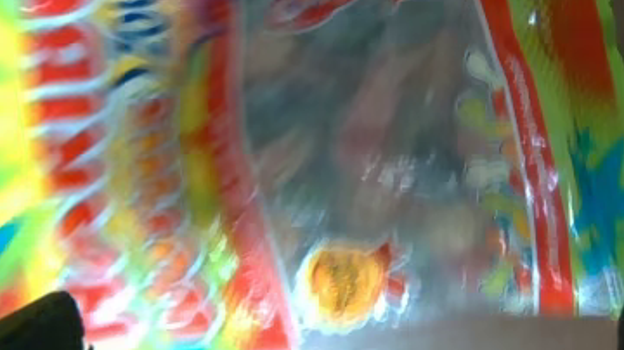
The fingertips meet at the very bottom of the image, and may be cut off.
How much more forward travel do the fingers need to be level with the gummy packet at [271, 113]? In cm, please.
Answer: about 6 cm
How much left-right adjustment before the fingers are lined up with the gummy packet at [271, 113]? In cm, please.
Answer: left: 2 cm
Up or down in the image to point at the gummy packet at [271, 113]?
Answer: up
